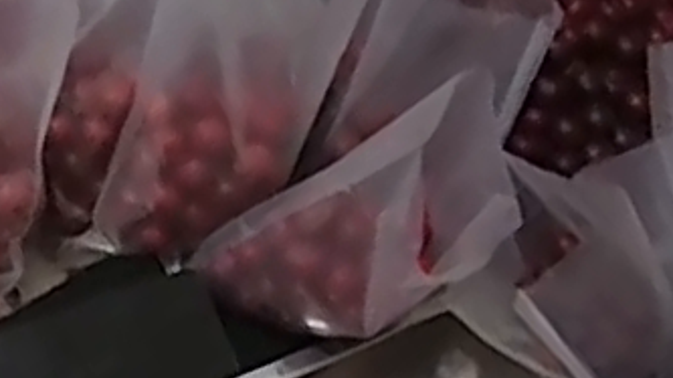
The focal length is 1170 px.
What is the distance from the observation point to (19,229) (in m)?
0.625

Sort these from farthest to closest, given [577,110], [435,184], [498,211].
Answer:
[577,110] > [435,184] > [498,211]

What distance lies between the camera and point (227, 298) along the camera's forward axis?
0.635m

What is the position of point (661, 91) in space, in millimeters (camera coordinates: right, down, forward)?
(196, -59, 723)

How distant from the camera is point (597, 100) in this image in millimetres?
807

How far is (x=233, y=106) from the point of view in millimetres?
597

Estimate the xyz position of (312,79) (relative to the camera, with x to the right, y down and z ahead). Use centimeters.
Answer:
(-1.3, -5.6, 59.6)

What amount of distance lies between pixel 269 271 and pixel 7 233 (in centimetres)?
14.6

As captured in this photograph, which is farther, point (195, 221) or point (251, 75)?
point (195, 221)

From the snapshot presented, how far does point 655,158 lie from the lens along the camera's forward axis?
626 millimetres

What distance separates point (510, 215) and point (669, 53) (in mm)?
233

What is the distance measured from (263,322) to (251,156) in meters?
0.090

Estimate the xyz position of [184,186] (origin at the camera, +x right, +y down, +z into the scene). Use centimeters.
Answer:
(-8.3, -0.1, 63.5)

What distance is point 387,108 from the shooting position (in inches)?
26.03

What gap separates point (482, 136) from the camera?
572mm

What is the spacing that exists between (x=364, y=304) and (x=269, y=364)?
0.269ft

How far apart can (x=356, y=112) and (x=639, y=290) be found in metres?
0.176

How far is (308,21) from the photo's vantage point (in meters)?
0.571

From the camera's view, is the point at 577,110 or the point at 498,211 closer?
the point at 498,211

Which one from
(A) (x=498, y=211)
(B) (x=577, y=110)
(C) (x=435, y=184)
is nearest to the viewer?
(A) (x=498, y=211)

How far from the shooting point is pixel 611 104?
0.811m

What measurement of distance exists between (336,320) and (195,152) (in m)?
0.117
